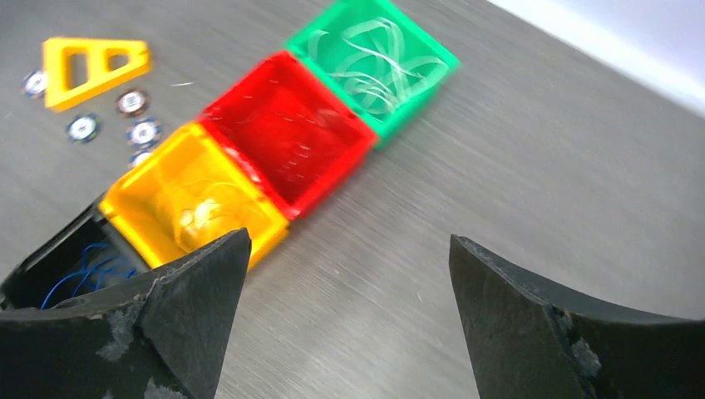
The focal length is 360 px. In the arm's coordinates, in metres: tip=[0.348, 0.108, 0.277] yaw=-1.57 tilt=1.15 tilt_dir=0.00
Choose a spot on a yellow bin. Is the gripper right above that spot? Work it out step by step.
Yellow bin: pixel (184, 199)
Where the gripper would land: (350, 278)
Gap right in the image ~ -0.195 m
Gap up in the image ~ 0.089 m
Image right, in the arm's axes = (cos(yaw), sin(yaw)) = (cos(-1.57), sin(-1.57)) = (0.001, -1.000)
Image up, in the arm's axes = (-sin(yaw), cos(yaw)) = (1.000, 0.001)
Move = gap right * image right + gap up * image up = -0.195 * (0.001, -1.000) + 0.089 * (1.000, 0.001) = (0.089, 0.195) m
Goal = tip + move = (0.348, 0.108) + (0.089, 0.195) = (0.437, 0.303) m
Distance to move = sqrt(0.089**2 + 0.195**2) = 0.214 m
Lined up (within 0.02 m)? 0.214 >= 0.02, so no
